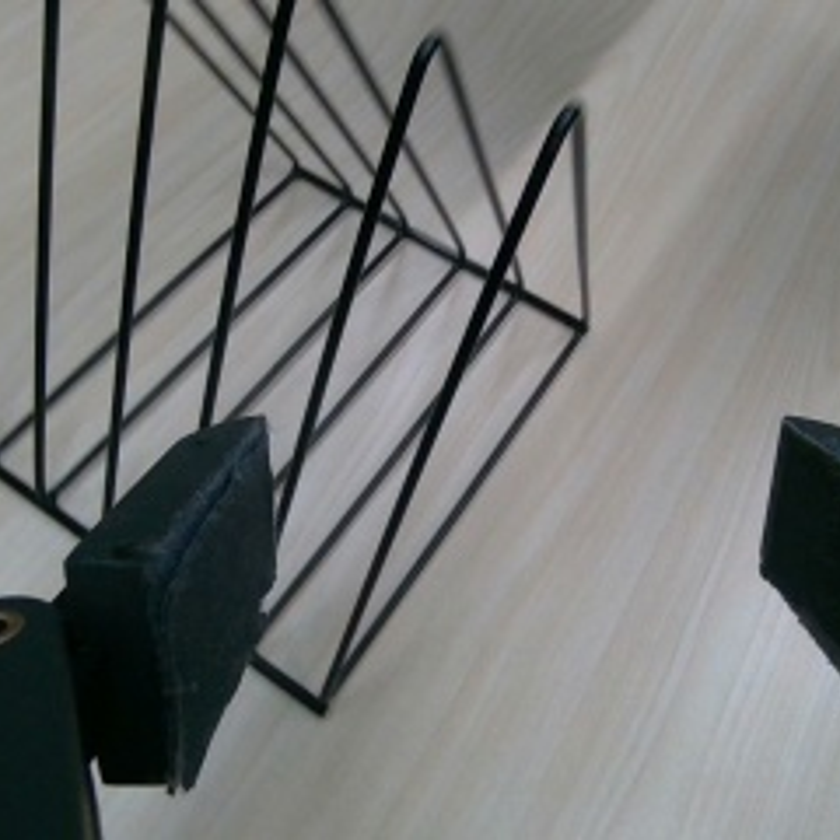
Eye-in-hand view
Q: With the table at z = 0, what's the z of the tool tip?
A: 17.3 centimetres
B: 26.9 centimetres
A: A
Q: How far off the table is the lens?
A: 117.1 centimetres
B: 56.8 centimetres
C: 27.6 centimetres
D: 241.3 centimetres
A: C
